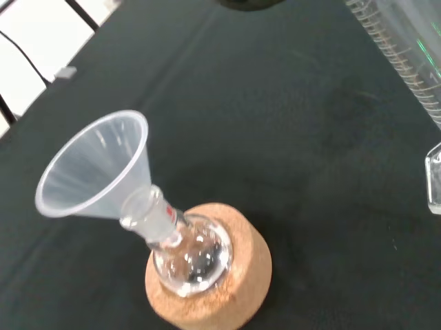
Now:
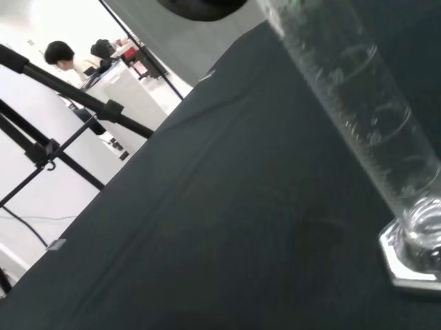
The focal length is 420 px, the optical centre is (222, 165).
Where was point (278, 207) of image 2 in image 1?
[315, 74]
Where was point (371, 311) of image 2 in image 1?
[396, 165]
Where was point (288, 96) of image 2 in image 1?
out of view
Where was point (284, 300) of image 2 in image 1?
[323, 150]
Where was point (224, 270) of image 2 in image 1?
[264, 122]
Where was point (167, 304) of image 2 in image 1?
[212, 142]
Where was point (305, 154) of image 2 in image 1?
[342, 26]
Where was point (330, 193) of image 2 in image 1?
[366, 69]
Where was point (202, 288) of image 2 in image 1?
[245, 134]
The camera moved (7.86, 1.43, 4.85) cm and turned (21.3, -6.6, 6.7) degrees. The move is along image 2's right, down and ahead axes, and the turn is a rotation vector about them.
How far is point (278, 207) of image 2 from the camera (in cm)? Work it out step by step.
Same point in image 1: (315, 74)
Lens distortion: small
Corrected for the turn = (315, 74) rotated by (-21.3, 6.6, -6.7) degrees = (364, 218)
Disparity in x = 364 - 278 = 86 px
Pixels from centre = 364 - 222 = 142 px
Depth = (focal length · move right - pixels from centre · move ahead) / disparity = (420 · 7.86 - 142 · 4.85) / 86 = (3301.2 - 688.7) / 86 = 2612.5 / 86 = 30.4 cm
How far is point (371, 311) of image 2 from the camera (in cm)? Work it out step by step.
Same point in image 1: (396, 165)
Lens distortion: small
Corrected for the turn = (396, 165) rotated by (-21.3, 6.6, -6.7) degrees = (479, 307)
Disparity in x = 479 - 371 = 108 px
Pixels from centre = 479 - 222 = 257 px
Depth = (focal length · move right - pixels from centre · move ahead) / disparity = (420 · 7.86 - 257 · 4.85) / 108 = (3301.2 - 1246.45) / 108 = 2054.75 / 108 = 19.0 cm
